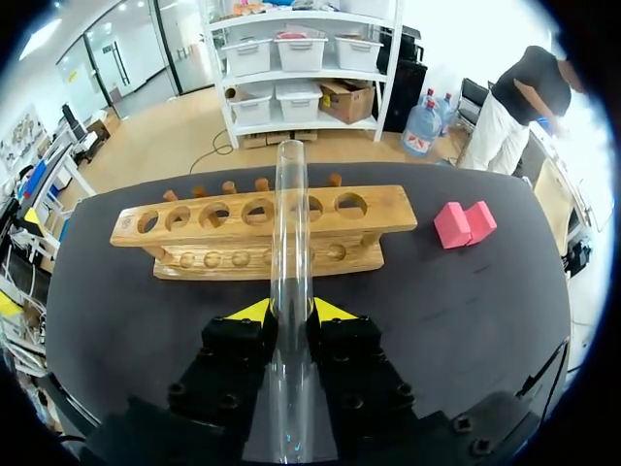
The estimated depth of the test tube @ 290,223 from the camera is 0.106 m.
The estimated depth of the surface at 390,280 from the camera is 0.186 m.
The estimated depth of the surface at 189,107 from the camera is 2.063 m.
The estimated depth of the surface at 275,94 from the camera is 1.269 m.
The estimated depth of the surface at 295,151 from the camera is 0.130 m.
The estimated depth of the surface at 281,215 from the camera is 0.109 m.
